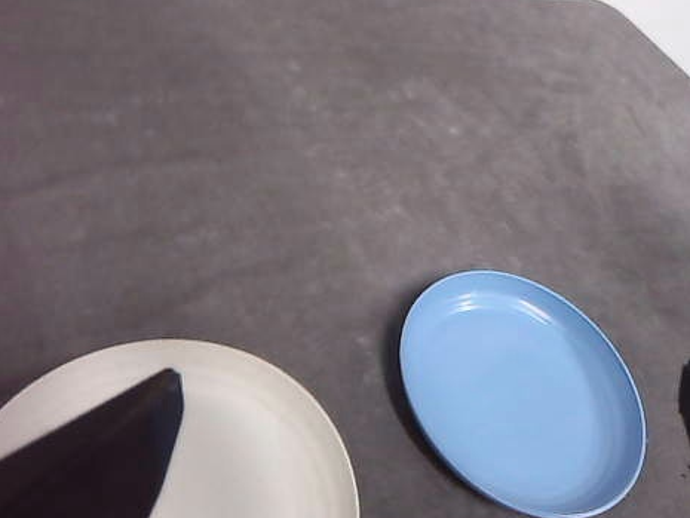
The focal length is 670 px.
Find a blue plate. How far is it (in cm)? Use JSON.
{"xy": [523, 395], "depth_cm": 51.2}
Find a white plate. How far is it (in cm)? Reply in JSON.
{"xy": [255, 502], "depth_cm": 38.9}
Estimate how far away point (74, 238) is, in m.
0.458
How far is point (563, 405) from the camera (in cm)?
52.1
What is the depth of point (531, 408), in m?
0.506
